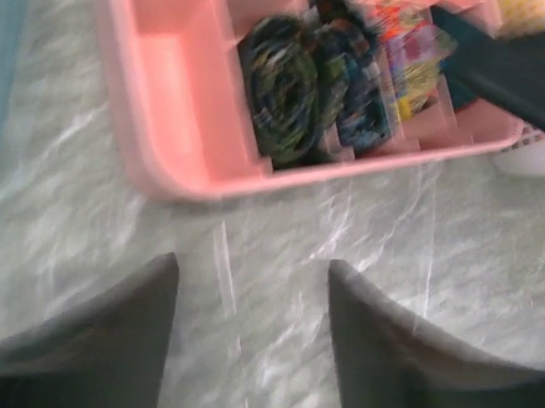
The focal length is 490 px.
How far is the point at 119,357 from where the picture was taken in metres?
0.07

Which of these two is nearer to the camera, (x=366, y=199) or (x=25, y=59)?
(x=25, y=59)

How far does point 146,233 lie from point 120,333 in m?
0.21

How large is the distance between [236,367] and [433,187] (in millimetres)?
245

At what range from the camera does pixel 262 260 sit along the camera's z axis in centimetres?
33.7

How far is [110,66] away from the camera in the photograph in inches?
10.04

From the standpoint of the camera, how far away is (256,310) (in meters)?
0.33

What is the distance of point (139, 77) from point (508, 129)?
0.29 metres

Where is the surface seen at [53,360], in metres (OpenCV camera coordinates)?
(-0.033, 0.024, 0.072)

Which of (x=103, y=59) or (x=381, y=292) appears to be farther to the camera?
(x=381, y=292)

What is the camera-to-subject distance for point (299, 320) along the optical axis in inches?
13.60

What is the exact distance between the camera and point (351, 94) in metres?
0.33

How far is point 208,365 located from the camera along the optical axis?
305 mm

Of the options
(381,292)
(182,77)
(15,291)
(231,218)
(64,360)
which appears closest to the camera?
(64,360)

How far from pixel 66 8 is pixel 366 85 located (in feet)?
0.64

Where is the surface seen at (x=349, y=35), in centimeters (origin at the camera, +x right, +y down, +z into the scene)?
(5.1, -11.2, 32.2)

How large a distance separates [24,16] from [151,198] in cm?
12.8

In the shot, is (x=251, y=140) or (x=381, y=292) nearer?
(x=251, y=140)

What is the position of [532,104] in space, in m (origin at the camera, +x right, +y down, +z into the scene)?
(0.082, -0.032, 0.153)

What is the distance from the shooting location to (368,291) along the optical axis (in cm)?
38.3

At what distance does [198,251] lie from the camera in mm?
313

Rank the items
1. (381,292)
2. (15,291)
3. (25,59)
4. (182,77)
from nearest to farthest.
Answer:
1. (15,291)
2. (25,59)
3. (182,77)
4. (381,292)
